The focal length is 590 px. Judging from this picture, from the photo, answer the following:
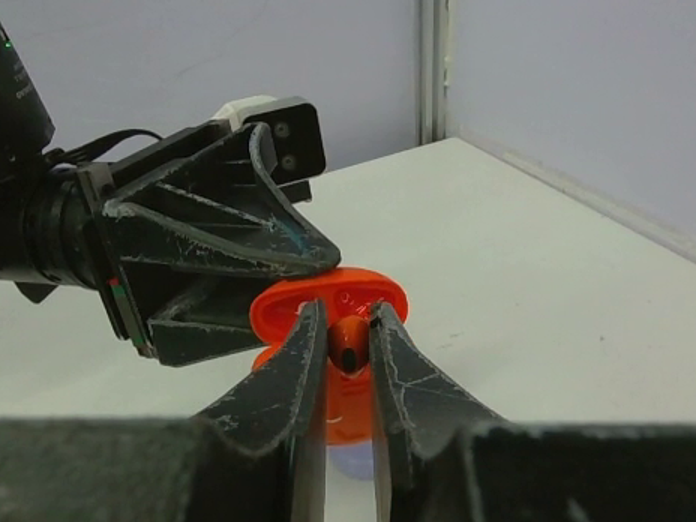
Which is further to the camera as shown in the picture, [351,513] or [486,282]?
[486,282]

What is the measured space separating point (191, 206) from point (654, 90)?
46.2 centimetres

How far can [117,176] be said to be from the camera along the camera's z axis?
21.5 centimetres

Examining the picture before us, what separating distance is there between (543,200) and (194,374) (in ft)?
1.33

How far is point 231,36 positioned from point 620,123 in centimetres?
41.8

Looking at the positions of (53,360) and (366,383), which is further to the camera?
(53,360)

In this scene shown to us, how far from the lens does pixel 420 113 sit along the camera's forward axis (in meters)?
0.80

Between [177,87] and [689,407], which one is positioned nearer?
[689,407]

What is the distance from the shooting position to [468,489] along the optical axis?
0.04 m

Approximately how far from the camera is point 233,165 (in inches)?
9.46

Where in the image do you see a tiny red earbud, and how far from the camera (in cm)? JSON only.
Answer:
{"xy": [350, 342], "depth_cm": 14.1}

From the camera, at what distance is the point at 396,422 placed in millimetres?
77

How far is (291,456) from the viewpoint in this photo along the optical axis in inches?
2.39

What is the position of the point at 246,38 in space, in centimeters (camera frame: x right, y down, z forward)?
(-11.4, -25.1, 65.4)

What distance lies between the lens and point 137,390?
0.44 metres

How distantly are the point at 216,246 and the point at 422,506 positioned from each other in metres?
0.14

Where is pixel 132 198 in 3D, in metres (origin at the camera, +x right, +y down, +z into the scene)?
(-0.073, -0.021, 0.200)

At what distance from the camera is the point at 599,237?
563mm
